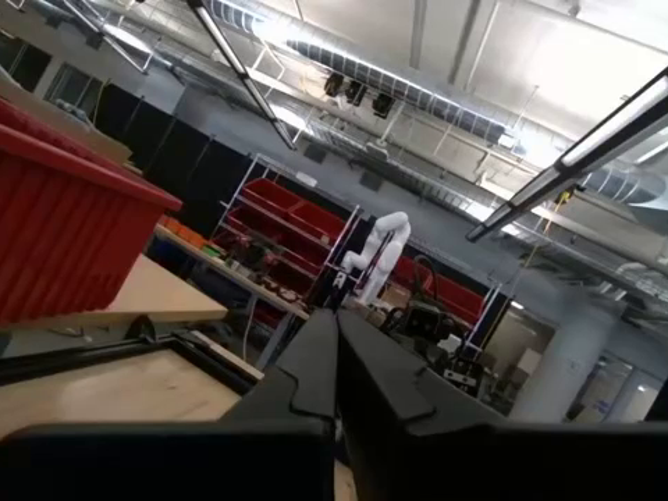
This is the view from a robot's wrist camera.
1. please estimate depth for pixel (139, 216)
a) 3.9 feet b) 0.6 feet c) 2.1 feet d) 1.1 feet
c)
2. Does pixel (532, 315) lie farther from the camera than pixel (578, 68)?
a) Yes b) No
a)
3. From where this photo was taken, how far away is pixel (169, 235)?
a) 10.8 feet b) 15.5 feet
a)
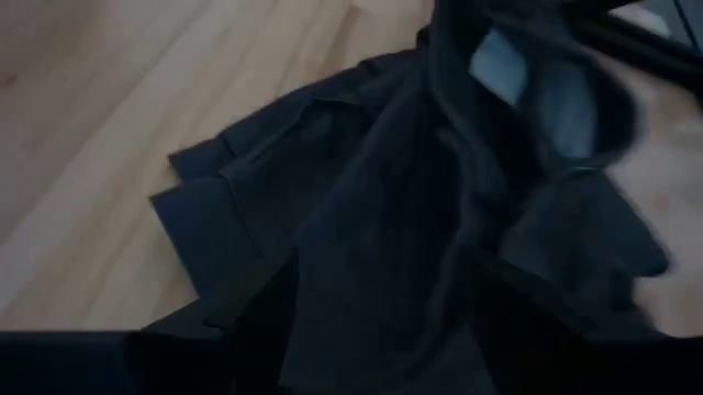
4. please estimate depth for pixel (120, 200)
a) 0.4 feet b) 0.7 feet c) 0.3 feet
b)
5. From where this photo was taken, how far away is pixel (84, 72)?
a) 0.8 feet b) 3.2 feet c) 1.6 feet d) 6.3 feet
a)
